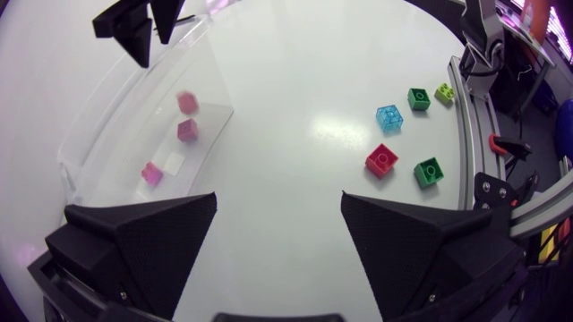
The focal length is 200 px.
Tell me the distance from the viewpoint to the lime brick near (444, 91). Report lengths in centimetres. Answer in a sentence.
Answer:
From the lens, the lime brick near (444, 91) is about 26.2 cm away.
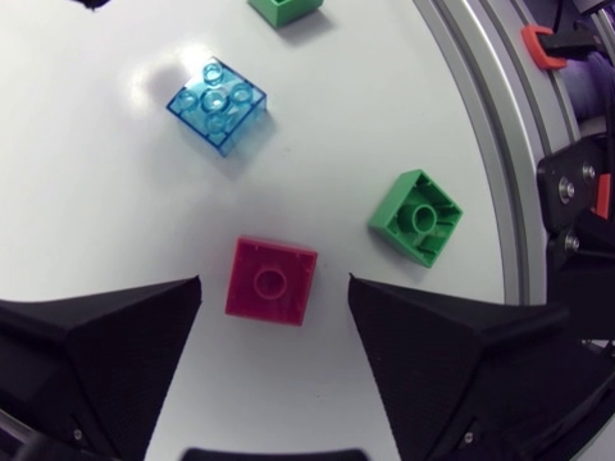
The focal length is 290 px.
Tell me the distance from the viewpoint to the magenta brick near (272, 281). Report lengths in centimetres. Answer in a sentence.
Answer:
From the lens, the magenta brick near (272, 281) is about 11.4 cm away.
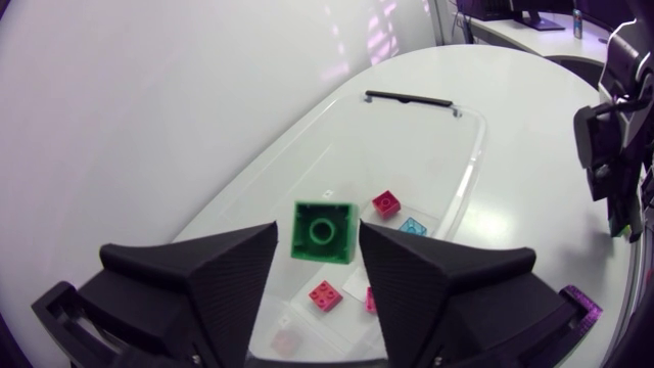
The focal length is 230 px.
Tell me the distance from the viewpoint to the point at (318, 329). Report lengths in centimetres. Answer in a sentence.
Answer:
From the lens, the point at (318, 329) is about 25.5 cm away.
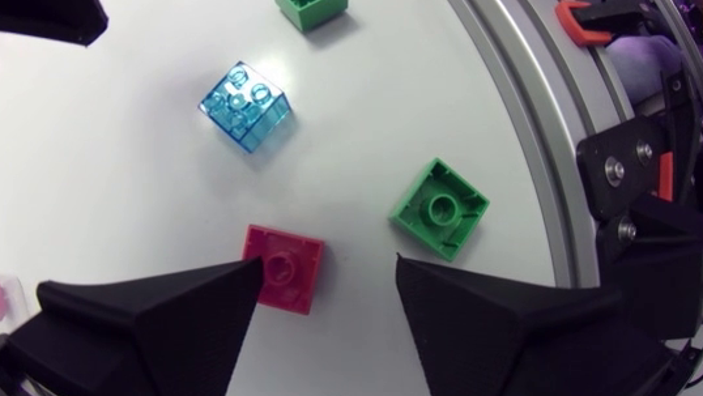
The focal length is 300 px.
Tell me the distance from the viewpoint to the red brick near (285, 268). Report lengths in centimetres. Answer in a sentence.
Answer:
From the lens, the red brick near (285, 268) is about 11.7 cm away.
